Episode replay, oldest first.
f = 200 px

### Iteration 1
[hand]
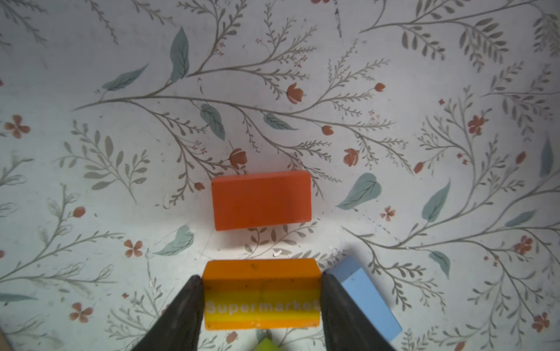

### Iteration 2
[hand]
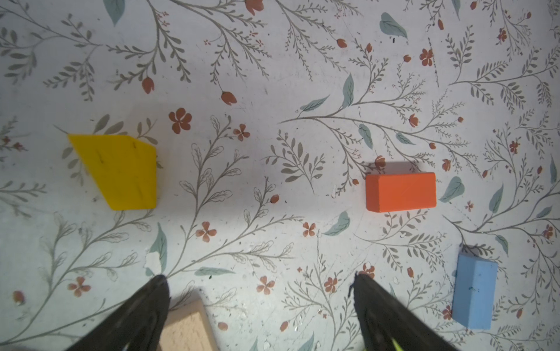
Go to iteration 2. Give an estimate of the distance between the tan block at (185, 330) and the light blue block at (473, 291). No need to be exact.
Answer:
Somewhere around 256 mm.
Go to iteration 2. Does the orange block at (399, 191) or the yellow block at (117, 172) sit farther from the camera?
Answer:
Farther: the orange block
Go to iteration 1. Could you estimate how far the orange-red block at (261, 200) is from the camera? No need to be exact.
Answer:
It's roughly 118 mm from the lens.
